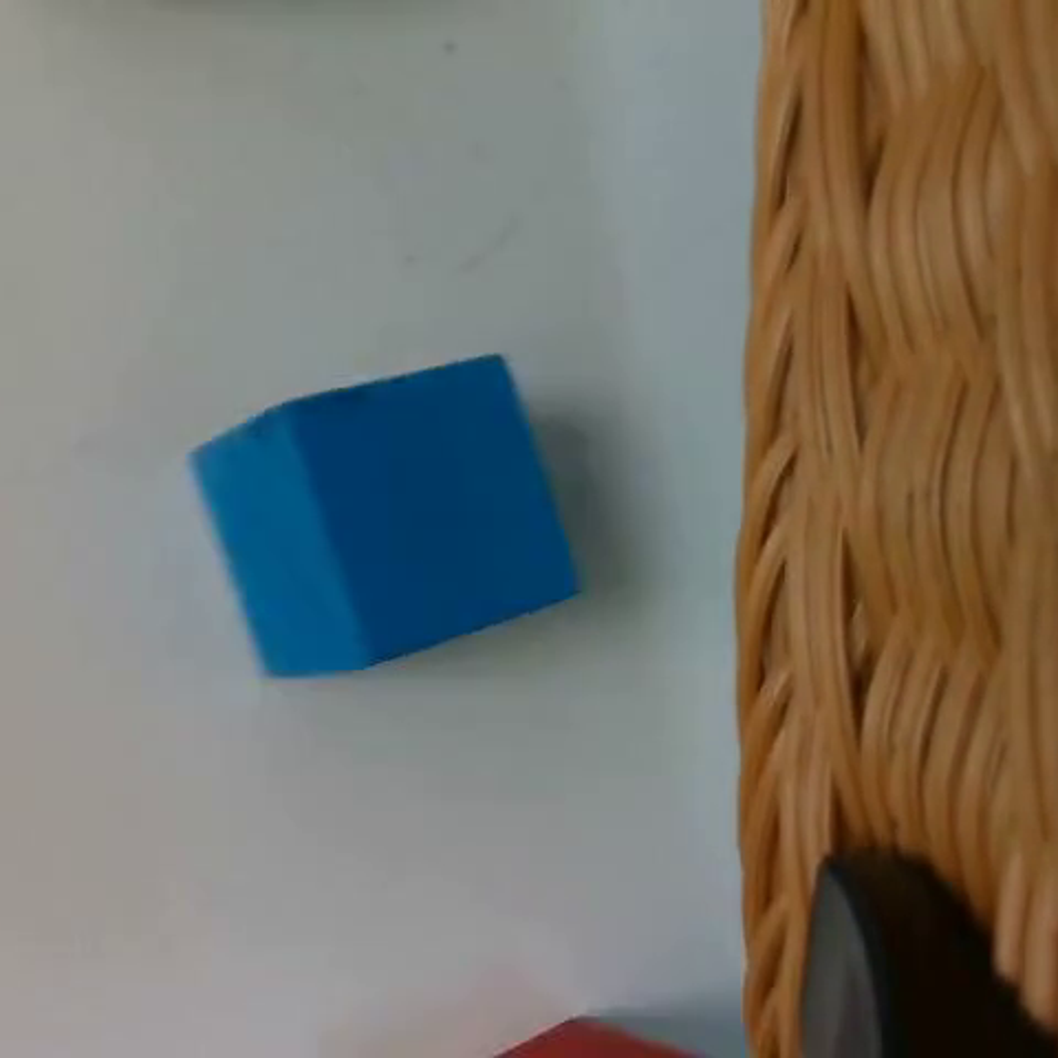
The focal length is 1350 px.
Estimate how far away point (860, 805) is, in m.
0.108
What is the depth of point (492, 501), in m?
0.266
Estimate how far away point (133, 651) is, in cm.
27.8
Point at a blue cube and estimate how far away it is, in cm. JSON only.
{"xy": [389, 514], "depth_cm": 25.5}
